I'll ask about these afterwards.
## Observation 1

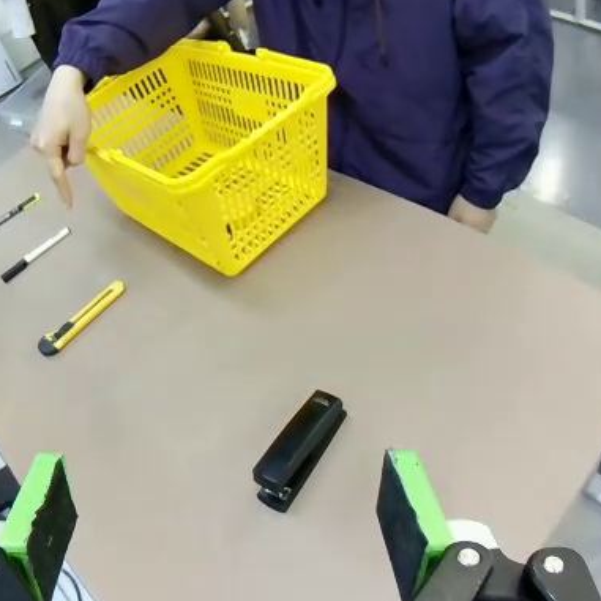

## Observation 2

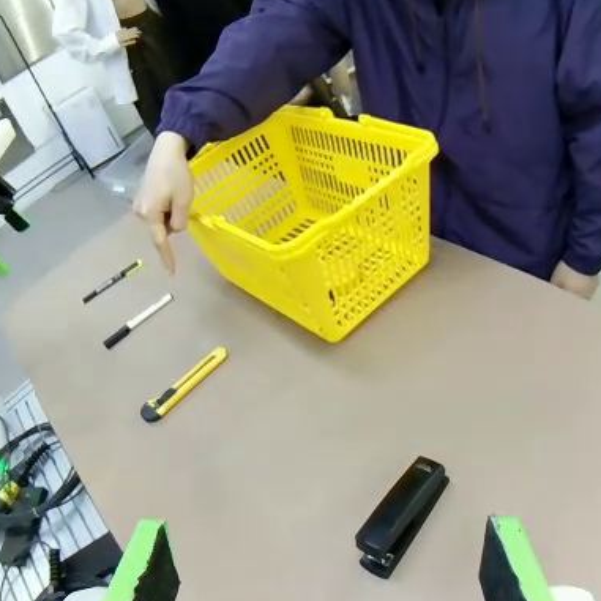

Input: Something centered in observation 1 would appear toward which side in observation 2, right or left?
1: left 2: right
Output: 2: right
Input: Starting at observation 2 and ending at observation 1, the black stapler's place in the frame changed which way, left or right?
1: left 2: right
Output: 1: left
